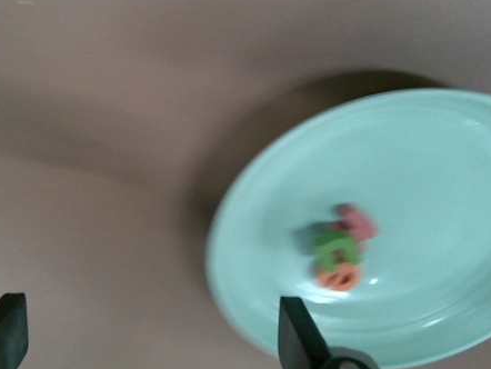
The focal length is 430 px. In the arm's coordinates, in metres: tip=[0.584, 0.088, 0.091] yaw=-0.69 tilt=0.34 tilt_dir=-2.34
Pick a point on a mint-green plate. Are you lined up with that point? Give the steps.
Mint-green plate: at (438, 163)
Where the gripper would land: (168, 180)
Error right in the image ≈ 0.148 m
Error up in the image ≈ 0.015 m
Image right, in the arm's axes = (cos(yaw), sin(yaw)) = (cos(-0.69), sin(-0.69)) = (0.771, -0.637)
Image up, in the arm's axes = (-sin(yaw), cos(yaw)) = (0.637, 0.771)
Move = error right * image right + error up * image up = 0.148 * (0.771, -0.637) + 0.015 * (0.637, 0.771) = (0.124, -0.083) m
New position = tip + move = (0.584, 0.088) + (0.124, -0.083) = (0.708, 0.005) m
Length of the move = sqrt(0.124^2 + (-0.083)^2) = 0.149 m
Lined up (within 0.02 m)? 0.149 >= 0.02, so no
